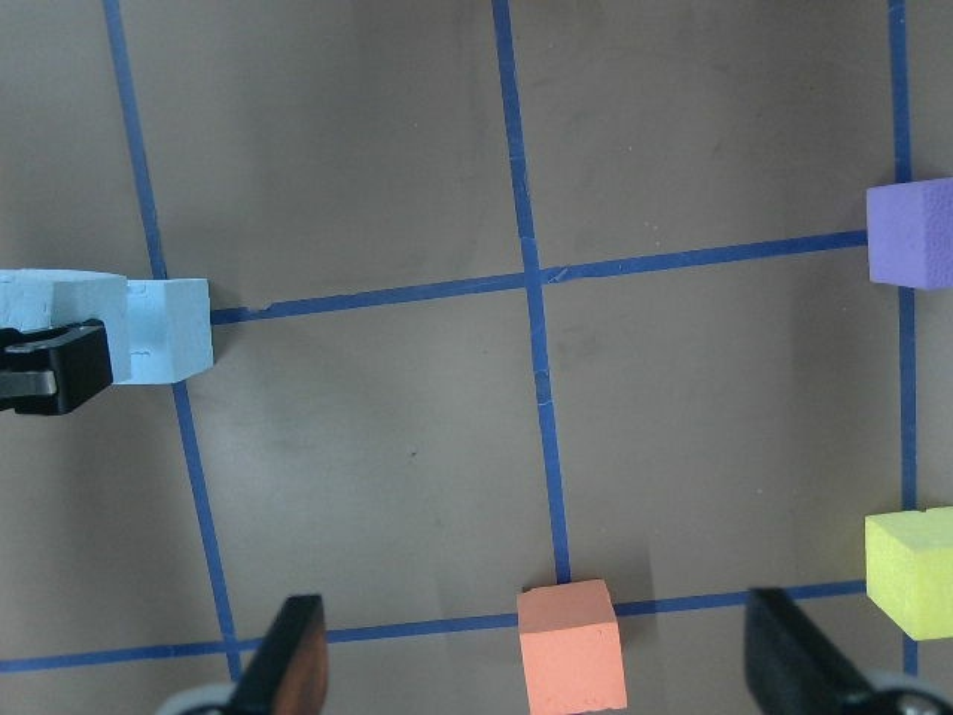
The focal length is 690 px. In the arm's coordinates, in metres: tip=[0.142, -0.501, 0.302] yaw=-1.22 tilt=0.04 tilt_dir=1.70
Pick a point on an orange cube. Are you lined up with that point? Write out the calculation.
Orange cube: pixel (571, 644)
Where the gripper would land: (517, 396)
Offset right in the image ~ 0.031 m
Offset up in the image ~ -0.148 m
Image right, in the arm's axes = (cos(yaw), sin(yaw)) = (cos(-1.22), sin(-1.22)) = (0.344, -0.939)
Image up, in the arm's axes = (-sin(yaw), cos(yaw)) = (0.939, 0.344)
Move = offset right * image right + offset up * image up = 0.031 * (0.344, -0.939) + (-0.148) * (0.939, 0.344) = (-0.128, -0.080) m
New position = tip + move = (0.142, -0.501) + (-0.128, -0.080) = (0.014, -0.581) m
Distance to move = sqrt((-0.128)**2 + (-0.080)**2) = 0.151 m
Lined up (within 0.02 m)? 0.151 >= 0.02, so no
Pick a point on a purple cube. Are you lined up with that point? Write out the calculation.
Purple cube: pixel (909, 215)
Where the gripper would land: (517, 396)
Offset right in the image ~ 0.223 m
Offset up in the image ~ 0.109 m
Image right, in the arm's axes = (cos(yaw), sin(yaw)) = (cos(-1.22), sin(-1.22)) = (0.344, -0.939)
Image up, in the arm's axes = (-sin(yaw), cos(yaw)) = (0.939, 0.344)
Move = offset right * image right + offset up * image up = 0.223 * (0.344, -0.939) + 0.109 * (0.939, 0.344) = (0.179, -0.172) m
New position = tip + move = (0.142, -0.501) + (0.179, -0.172) = (0.321, -0.673) m
Distance to move = sqrt(0.179**2 + (-0.172)**2) = 0.248 m
Lined up (within 0.02 m)? 0.248 >= 0.02, so no
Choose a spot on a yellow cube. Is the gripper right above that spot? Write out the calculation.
Yellow cube: pixel (909, 542)
Where the gripper would land: (517, 396)
Offset right in the image ~ 0.240 m
Offset up in the image ~ -0.089 m
Image right, in the arm's axes = (cos(yaw), sin(yaw)) = (cos(-1.22), sin(-1.22)) = (0.344, -0.939)
Image up, in the arm's axes = (-sin(yaw), cos(yaw)) = (0.939, 0.344)
Move = offset right * image right + offset up * image up = 0.240 * (0.344, -0.939) + (-0.089) * (0.939, 0.344) = (-0.001, -0.256) m
New position = tip + move = (0.142, -0.501) + (-0.001, -0.256) = (0.141, -0.757) m
Distance to move = sqrt((-0.001)**2 + (-0.256)**2) = 0.256 m
Lined up (within 0.02 m)? 0.256 >= 0.02, so no
